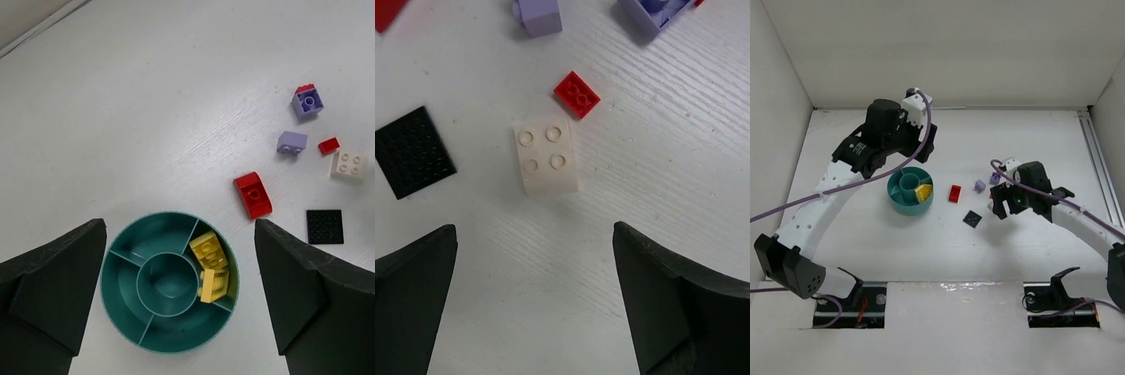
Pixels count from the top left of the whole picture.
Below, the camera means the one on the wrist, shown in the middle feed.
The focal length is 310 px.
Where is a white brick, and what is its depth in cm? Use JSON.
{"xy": [545, 156], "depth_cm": 17.9}
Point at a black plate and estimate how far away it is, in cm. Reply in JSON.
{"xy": [411, 152], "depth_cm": 20.3}
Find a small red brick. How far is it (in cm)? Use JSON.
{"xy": [576, 93], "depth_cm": 18.0}
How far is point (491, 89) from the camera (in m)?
0.19
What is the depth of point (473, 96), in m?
0.20
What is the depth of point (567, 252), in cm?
20.9
